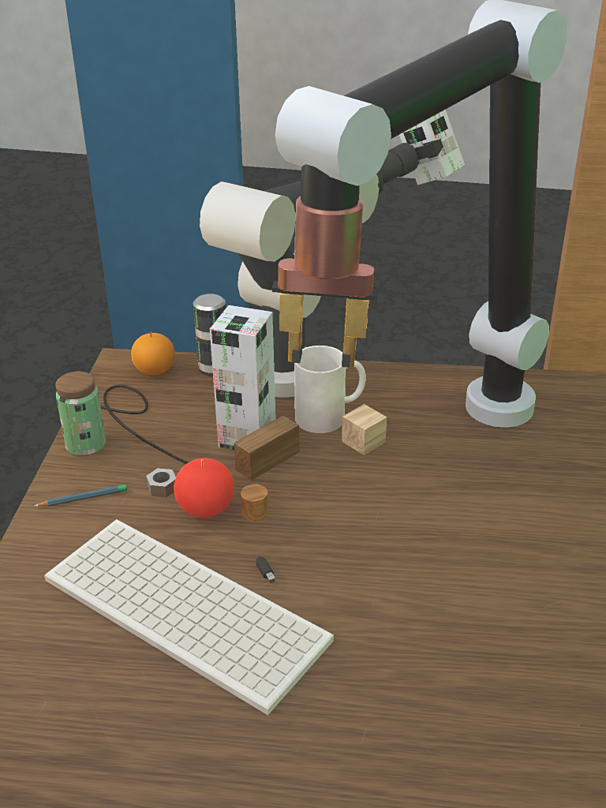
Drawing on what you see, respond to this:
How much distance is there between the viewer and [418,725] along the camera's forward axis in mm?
1047

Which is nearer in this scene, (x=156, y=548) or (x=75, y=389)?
(x=156, y=548)

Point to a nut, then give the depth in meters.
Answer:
(161, 482), 1.392 meters

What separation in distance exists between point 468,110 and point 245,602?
381.8 cm

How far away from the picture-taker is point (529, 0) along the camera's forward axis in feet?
13.77

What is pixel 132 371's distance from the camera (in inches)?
64.55

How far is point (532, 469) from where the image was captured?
1.41m

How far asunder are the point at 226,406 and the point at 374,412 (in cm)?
22.4

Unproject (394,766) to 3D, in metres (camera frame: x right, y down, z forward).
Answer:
(0.096, 0.380, 1.005)

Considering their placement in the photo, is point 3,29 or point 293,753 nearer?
point 293,753

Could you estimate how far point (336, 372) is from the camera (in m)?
1.44

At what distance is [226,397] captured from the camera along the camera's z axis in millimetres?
1401

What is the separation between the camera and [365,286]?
1066 millimetres

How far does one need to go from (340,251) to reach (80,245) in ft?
10.95

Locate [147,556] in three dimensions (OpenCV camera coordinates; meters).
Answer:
(-0.202, 0.198, 1.243)

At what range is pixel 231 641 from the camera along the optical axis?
3.688 feet

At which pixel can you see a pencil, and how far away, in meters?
(84,495), 1.359 meters

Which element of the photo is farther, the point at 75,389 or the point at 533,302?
the point at 533,302

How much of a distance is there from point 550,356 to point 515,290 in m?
0.96
